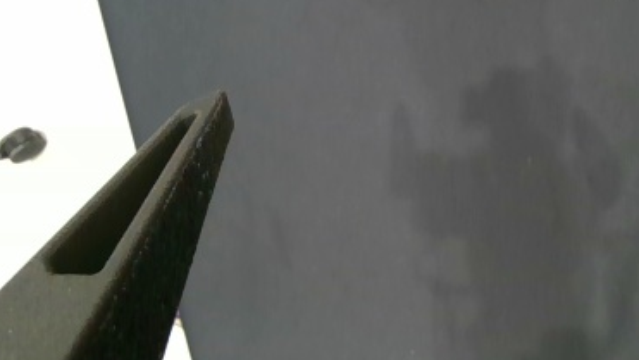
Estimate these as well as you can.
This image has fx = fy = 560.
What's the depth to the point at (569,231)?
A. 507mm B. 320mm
B.
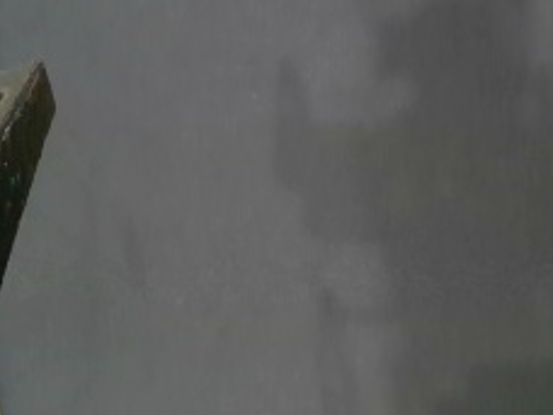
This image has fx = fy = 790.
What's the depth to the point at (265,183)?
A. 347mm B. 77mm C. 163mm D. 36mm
A.
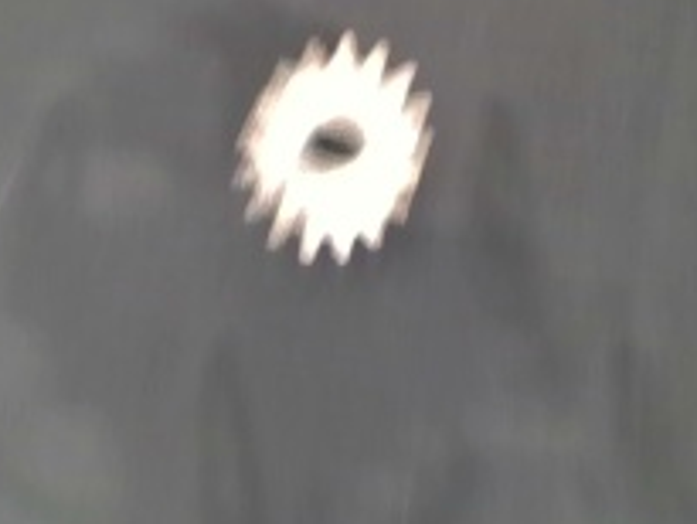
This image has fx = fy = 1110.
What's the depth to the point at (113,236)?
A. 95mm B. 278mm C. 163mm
B.
